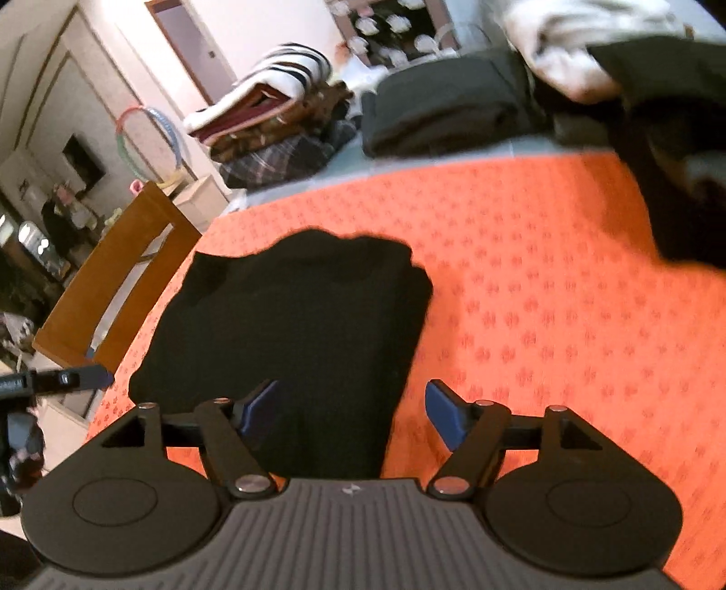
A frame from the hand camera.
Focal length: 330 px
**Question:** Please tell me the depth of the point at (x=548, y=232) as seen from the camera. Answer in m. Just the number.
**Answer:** 0.257

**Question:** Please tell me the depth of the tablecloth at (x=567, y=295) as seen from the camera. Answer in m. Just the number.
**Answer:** 0.215

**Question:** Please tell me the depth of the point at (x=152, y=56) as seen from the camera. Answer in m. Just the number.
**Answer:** 1.771

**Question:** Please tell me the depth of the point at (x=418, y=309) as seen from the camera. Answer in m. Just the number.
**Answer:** 0.250

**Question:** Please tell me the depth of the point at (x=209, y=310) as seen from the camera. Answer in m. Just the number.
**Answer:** 0.328

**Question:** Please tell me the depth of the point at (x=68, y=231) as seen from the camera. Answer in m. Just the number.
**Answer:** 3.248

